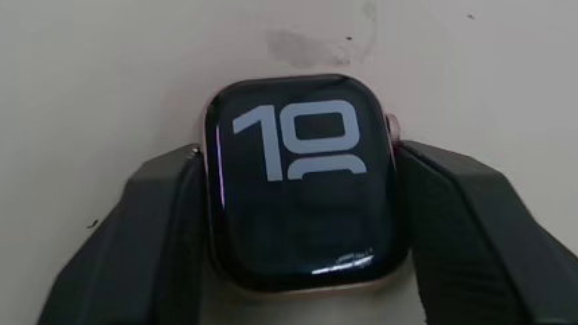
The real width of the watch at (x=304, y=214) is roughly 33 millimetres.
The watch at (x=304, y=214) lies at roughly 89 millimetres from the camera.
